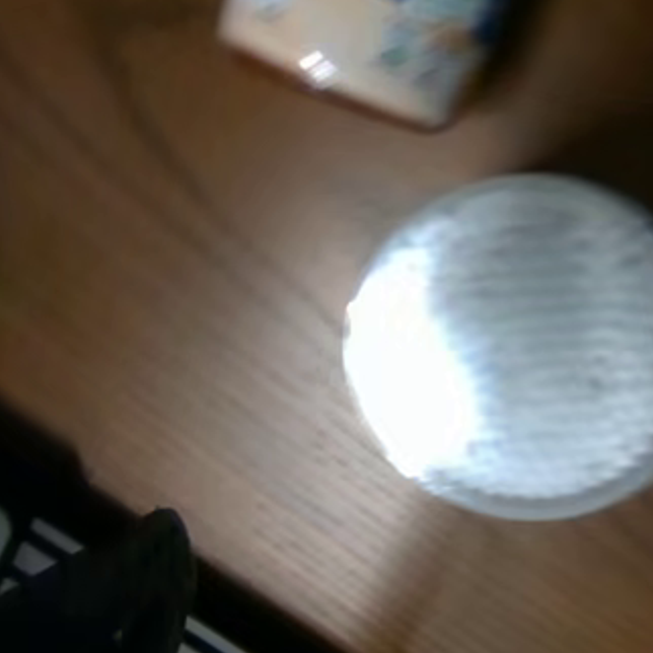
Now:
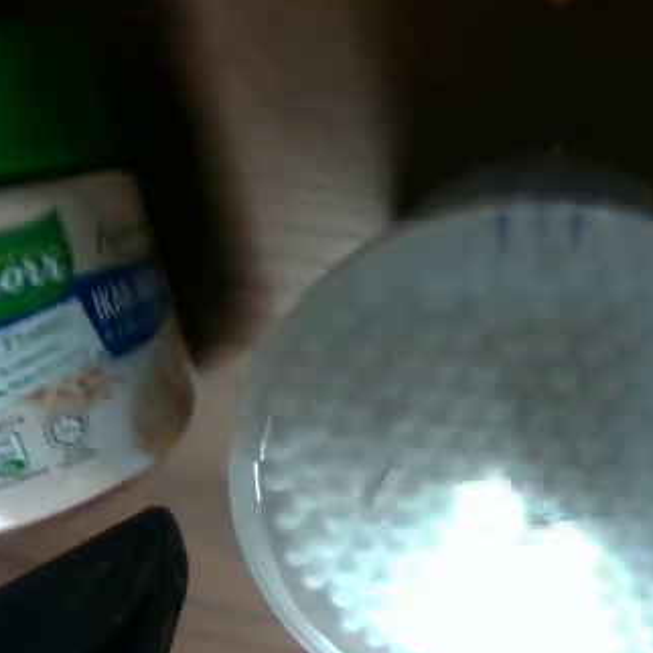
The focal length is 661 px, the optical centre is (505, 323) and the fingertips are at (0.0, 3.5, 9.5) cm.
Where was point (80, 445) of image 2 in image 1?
[427, 77]
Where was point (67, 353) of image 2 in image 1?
[460, 16]
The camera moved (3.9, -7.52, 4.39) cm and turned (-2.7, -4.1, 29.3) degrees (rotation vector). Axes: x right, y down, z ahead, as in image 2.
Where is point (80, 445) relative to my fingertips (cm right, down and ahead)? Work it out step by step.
Same point in image 1: (427, 77)
Lens distortion: small
With the camera's turn undone = (427, 77) rotated by (2.7, 4.1, -29.3) degrees = (353, 104)
Shift in y = 104 − 445 = -341 px
Pixels from centre = 104 − 323 = -219 px
Depth = (focal length × move down − pixels from centre × move ahead) / shift = (661 × (-7.52) − (-219) × 4.39) / (-341) = (-4970.72 − (-961.41)) / (-341) = -4009.31 / (-341) = 11.8 cm
Right of the camera = (x − centre x) × depth / focal length = (80 − 505) × 11.8 / 661 = -7.6 cm
Down from the camera = (y − centre y) × depth / focal length = (445 − 323) × 11.8 / 661 = 2.2 cm
Offset = (right, down, depth) − fingertips = (-7.6, 2.2, 11.8) − (0.0, 3.5, 9.5) = (-7.6, -1.3, 2.3) cm
Between the fingers? no
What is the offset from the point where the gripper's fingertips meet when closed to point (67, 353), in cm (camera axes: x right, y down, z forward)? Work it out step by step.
Same point in image 1: (460, 16)
Lens distortion: small
With the camera's turn undone = (460, 16) rotated by (2.7, 4.1, -29.3) degrees = (351, 33)
Shift in y = 33 − 353 = -320 px
Pixels from centre = 33 − 323 = -290 px
Depth = (focal length × move down − pixels from centre × move ahead) / shift = (661 × (-7.52) − (-290) × 4.39) / (-320) = (-4970.72 − (-1273.1)) / (-320) = -3697.62 / (-320) = 11.6 cm
Right of the camera = (x − centre x) × depth / focal length = (67 − 505) × 11.6 / 661 = -7.7 cm
Down from the camera = (y − centre y) × depth / focal length = (353 − 323) × 11.6 / 661 = 0.5 cm
Offset = (right, down, depth) − fingertips = (-7.7, 0.5, 11.6) − (0.0, 3.5, 9.5) = (-7.7, -3.0, 2.1) cm
Between the fingers? no
